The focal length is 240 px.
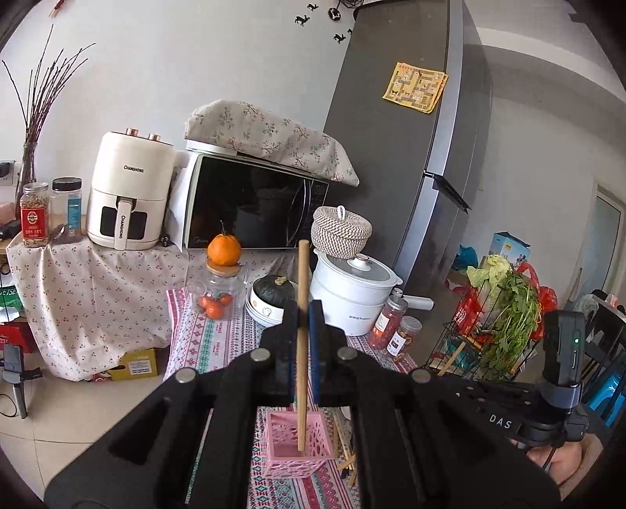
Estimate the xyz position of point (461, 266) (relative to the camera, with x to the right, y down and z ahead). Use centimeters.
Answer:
(188.1, 23.1, 238.4)

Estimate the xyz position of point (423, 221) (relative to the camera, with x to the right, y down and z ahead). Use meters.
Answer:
(0.403, -0.085, 0.727)

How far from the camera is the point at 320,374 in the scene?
71 mm

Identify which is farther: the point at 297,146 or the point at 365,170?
the point at 365,170

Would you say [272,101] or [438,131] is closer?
[438,131]

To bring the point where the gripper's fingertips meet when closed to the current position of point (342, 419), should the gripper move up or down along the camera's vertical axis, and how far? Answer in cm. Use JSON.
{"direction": "down", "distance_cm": 27.9}

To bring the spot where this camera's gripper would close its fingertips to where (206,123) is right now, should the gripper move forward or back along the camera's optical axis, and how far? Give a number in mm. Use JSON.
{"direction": "forward", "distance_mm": 298}

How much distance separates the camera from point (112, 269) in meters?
0.47

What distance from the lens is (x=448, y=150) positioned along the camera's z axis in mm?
644

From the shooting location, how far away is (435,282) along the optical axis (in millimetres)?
1160

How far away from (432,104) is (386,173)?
32.4cm

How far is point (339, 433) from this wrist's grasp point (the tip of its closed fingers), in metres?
0.34

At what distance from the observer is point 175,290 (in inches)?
23.84

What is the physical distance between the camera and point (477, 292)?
538mm

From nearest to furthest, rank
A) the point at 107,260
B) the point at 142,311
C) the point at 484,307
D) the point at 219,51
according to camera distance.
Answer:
the point at 107,260 → the point at 484,307 → the point at 142,311 → the point at 219,51

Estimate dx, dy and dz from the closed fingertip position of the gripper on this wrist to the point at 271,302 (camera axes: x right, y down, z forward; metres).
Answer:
(-0.072, 0.096, 0.414)

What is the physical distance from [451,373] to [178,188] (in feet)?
3.12

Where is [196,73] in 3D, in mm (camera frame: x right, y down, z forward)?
(-373, -613, 628)

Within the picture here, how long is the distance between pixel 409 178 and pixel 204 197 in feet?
2.15

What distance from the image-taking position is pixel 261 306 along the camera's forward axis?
0.54 metres

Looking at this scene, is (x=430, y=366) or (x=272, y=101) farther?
(x=272, y=101)

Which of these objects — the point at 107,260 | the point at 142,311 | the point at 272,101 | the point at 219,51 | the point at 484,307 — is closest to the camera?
the point at 107,260

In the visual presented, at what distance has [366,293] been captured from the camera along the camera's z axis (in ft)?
1.82

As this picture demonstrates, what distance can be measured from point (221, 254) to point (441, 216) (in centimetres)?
76.5

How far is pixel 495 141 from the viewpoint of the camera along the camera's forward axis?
6.890ft

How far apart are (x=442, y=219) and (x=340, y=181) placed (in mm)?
434

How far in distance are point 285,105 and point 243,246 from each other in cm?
64.6
